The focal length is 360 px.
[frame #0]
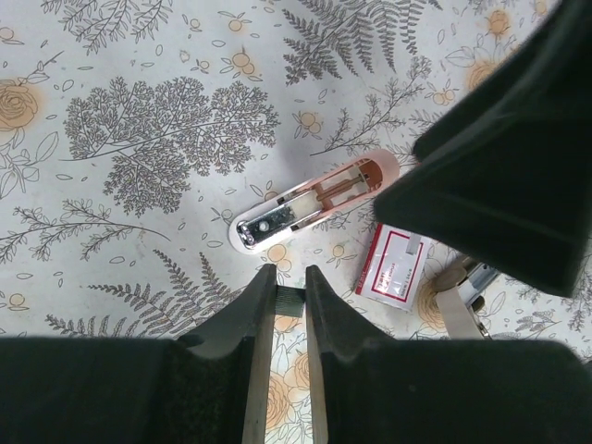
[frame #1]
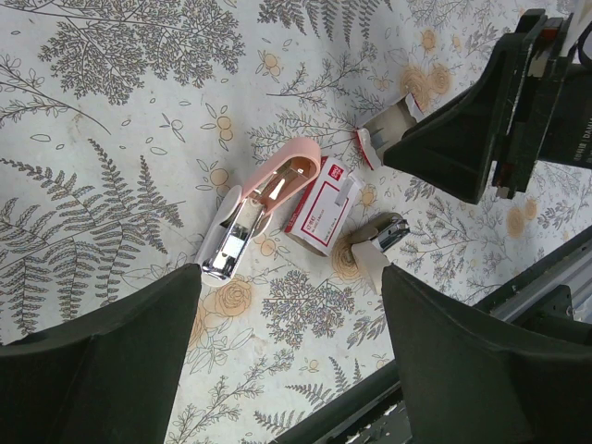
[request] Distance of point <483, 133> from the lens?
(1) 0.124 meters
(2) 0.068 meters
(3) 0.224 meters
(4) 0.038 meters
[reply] (3) 0.224 meters
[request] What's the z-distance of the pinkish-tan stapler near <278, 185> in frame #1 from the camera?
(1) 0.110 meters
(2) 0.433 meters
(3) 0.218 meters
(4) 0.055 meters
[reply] (3) 0.218 meters
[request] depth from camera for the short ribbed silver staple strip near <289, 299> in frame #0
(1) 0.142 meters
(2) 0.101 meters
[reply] (1) 0.142 meters
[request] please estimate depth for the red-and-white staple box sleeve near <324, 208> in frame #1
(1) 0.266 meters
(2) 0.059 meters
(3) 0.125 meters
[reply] (1) 0.266 meters
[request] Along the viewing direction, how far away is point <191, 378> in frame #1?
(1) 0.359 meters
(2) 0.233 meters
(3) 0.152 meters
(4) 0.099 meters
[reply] (2) 0.233 meters
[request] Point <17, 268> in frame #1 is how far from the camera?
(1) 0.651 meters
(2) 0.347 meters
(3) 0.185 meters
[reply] (3) 0.185 meters
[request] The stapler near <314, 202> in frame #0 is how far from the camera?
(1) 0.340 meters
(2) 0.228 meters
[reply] (2) 0.228 meters
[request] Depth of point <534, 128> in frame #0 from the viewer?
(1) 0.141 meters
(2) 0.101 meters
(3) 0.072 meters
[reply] (2) 0.101 meters
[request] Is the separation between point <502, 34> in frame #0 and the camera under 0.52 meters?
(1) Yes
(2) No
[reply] (1) Yes
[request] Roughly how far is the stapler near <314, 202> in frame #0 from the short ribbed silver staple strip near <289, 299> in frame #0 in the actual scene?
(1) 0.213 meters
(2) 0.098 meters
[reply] (2) 0.098 meters
